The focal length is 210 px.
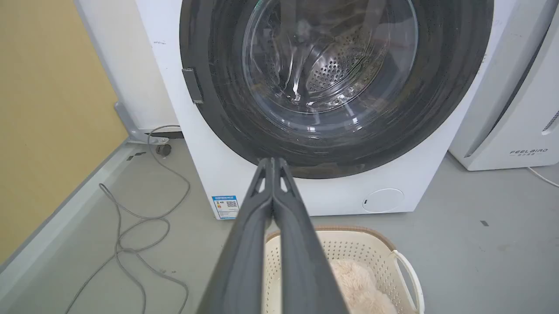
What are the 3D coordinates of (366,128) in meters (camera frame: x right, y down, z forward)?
(0.186, -0.047, 0.438)

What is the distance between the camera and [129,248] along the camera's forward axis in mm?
650

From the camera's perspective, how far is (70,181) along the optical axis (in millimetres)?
751

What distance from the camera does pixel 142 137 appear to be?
40.86 inches

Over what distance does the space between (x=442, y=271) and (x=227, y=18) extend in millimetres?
747

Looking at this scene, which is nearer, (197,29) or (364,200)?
(197,29)

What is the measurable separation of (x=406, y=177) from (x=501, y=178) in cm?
53.2

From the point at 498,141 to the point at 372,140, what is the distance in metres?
0.588

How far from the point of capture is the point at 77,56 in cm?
76.3

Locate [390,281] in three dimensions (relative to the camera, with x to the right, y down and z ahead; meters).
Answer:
(0.225, 0.261, 0.410)

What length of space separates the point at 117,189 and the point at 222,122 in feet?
2.452

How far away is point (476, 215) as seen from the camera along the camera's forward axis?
25.13 inches

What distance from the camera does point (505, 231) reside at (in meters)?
0.583

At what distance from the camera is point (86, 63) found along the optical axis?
2.615 ft

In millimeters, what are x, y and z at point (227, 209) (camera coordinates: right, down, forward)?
(-145, 173, 632)

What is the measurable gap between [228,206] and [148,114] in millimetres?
723

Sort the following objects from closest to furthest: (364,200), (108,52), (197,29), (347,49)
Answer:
1. (197,29)
2. (347,49)
3. (364,200)
4. (108,52)

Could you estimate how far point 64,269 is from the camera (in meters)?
0.606

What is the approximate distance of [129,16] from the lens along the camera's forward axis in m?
0.775

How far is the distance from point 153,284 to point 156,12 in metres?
0.642

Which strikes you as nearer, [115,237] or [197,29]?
[197,29]

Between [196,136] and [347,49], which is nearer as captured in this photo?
[347,49]

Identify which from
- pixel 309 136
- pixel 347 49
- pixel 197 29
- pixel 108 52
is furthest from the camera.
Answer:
pixel 108 52
